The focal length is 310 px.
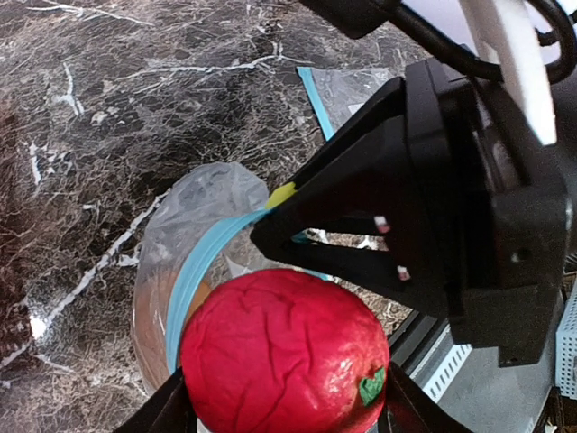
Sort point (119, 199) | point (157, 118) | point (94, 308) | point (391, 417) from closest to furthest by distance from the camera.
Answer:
point (391, 417)
point (94, 308)
point (119, 199)
point (157, 118)

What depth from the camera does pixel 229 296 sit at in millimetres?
83

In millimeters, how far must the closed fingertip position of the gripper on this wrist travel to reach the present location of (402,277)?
51

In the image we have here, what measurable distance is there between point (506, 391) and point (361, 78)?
54.8 cm

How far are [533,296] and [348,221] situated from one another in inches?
3.34

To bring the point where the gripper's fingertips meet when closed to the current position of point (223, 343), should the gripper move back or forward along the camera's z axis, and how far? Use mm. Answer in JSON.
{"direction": "back", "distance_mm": 20}

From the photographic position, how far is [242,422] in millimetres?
64

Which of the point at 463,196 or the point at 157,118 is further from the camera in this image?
the point at 157,118

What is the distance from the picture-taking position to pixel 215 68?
294 millimetres

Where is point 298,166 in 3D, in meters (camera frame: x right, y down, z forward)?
(0.018, -0.050, 0.303)

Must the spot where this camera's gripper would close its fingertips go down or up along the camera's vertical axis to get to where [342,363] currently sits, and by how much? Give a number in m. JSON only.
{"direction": "up", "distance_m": 0.019}

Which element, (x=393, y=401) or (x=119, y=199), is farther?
(x=119, y=199)

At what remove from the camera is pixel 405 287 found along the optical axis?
0.310 feet

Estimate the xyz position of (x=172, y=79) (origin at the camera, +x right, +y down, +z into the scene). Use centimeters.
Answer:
(-10.6, -13.5, 27.1)

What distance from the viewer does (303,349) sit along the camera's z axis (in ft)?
0.223

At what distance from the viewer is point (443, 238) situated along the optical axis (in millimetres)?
71

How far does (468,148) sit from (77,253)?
249 mm

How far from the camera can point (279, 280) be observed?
3.39 inches

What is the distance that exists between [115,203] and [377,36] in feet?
1.515

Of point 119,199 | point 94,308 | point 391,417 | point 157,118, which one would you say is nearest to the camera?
point 391,417

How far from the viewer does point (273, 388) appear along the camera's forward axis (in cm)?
6.4

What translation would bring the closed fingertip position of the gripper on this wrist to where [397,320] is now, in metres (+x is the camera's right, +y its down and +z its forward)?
(0.123, 0.057, 0.213)

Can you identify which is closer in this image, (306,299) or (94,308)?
(306,299)

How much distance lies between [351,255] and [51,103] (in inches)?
11.18

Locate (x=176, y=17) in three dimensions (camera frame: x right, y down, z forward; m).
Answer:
(-0.120, -0.230, 0.291)

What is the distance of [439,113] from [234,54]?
0.304 meters

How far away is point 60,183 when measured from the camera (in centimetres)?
20.8
